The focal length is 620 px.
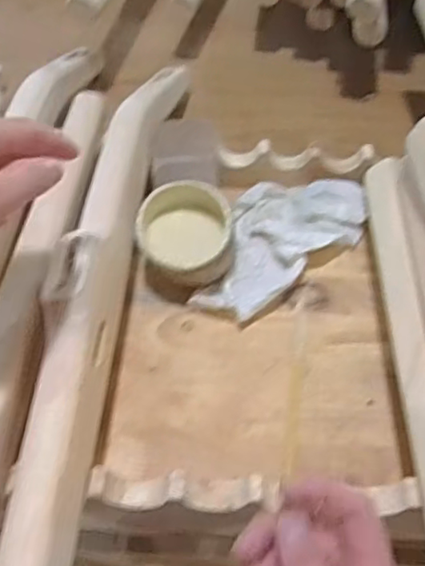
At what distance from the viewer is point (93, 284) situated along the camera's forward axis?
0.449 metres

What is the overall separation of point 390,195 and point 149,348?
24.3 centimetres

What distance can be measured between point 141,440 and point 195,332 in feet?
0.335

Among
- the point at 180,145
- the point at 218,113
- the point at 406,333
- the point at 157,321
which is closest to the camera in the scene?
the point at 406,333

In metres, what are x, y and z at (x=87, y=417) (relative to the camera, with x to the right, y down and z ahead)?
(-0.082, 0.089, 0.416)

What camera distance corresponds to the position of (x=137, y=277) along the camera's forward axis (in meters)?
0.561

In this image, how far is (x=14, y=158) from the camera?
34.9 cm

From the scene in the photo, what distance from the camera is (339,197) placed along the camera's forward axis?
1.903ft

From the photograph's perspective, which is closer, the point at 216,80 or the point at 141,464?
the point at 141,464

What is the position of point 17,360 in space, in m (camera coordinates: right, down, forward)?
(-0.130, 0.052, 0.425)

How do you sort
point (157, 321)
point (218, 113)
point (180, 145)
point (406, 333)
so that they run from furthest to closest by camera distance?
point (218, 113) → point (180, 145) → point (157, 321) → point (406, 333)

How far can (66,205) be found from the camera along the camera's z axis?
523mm

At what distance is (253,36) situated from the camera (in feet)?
2.788

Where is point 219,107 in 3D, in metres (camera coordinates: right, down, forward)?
(0.009, -0.215, 0.756)

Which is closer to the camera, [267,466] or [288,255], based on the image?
[267,466]

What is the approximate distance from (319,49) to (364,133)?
18.4 centimetres

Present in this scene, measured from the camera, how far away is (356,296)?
540mm

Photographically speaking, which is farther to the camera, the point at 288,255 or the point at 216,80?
the point at 216,80

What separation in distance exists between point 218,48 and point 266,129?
167 mm

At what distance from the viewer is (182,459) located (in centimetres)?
45.6

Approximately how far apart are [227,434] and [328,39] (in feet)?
1.985

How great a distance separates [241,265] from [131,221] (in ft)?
0.345

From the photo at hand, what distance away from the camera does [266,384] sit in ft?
1.608
